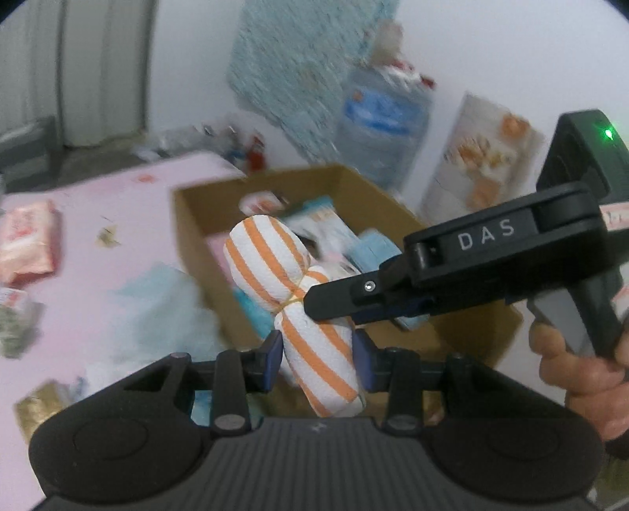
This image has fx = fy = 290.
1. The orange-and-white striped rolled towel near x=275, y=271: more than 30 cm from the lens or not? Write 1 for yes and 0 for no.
0
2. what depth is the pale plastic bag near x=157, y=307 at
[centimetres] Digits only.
20.2
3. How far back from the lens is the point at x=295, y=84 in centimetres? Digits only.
124.6
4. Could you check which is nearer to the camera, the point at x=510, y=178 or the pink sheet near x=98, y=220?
pink sheet near x=98, y=220
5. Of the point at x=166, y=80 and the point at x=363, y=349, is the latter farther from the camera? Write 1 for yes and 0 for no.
0
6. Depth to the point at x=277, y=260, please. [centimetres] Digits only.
15.9
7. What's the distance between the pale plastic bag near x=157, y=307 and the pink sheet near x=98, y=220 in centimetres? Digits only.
37.0
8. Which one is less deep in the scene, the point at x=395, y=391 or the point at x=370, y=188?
point at x=395, y=391
